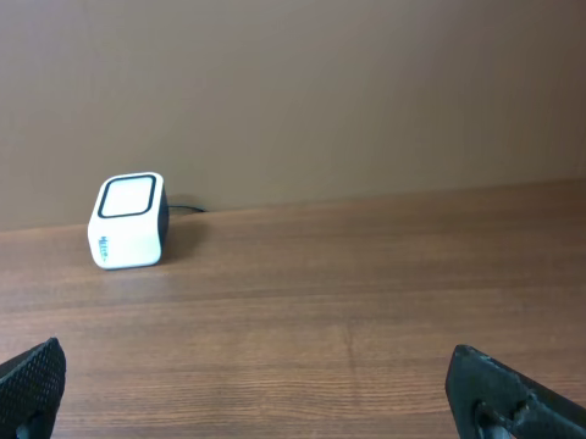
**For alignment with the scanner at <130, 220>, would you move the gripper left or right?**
left

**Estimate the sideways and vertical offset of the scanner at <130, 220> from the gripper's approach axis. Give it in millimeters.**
left 160 mm; down 136 mm

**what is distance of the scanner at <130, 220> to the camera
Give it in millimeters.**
494 mm

